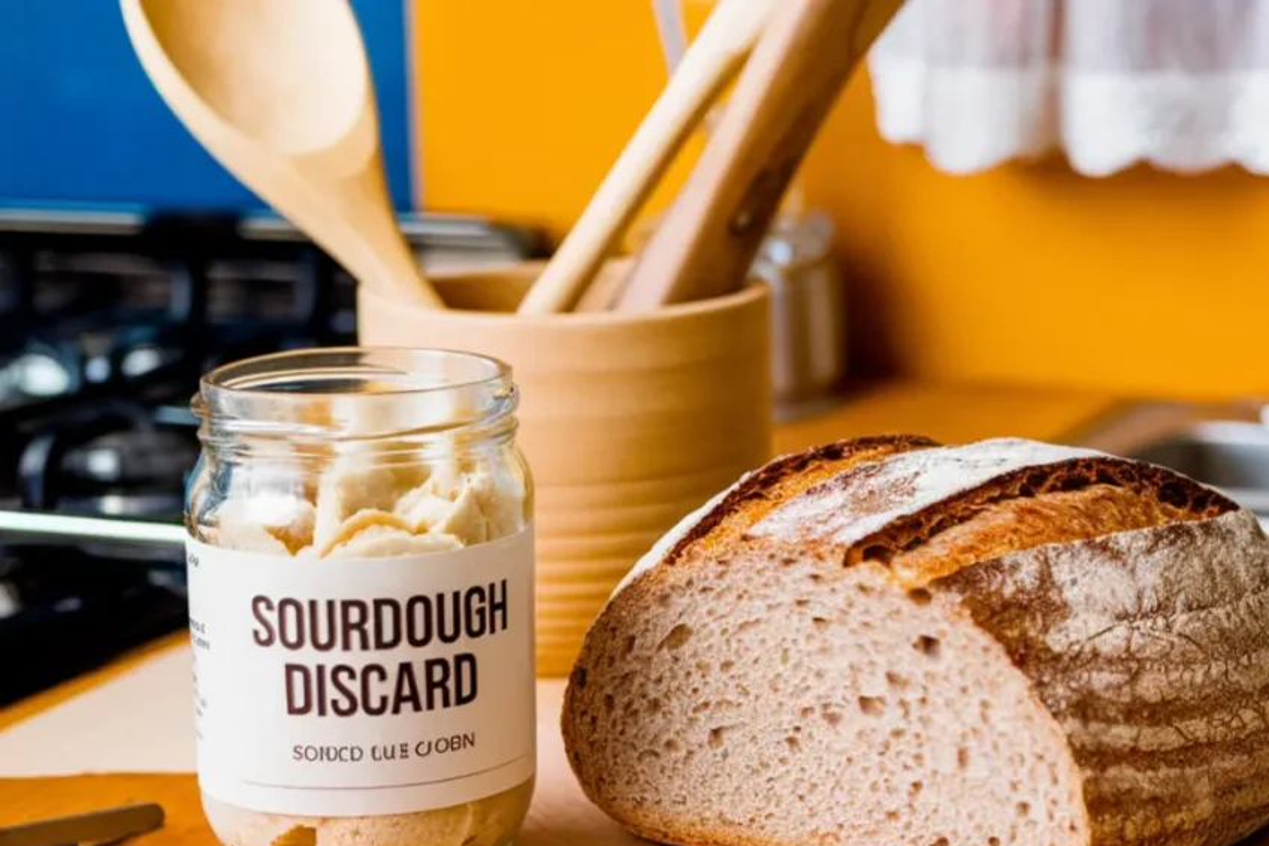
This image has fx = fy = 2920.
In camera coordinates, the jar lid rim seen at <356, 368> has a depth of 30.6 inches.
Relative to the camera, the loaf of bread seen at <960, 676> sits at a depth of 28.6 inches.
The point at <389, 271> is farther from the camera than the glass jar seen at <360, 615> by 8.0 inches.
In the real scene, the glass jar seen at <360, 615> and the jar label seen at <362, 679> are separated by 0.6 inches, point to point.
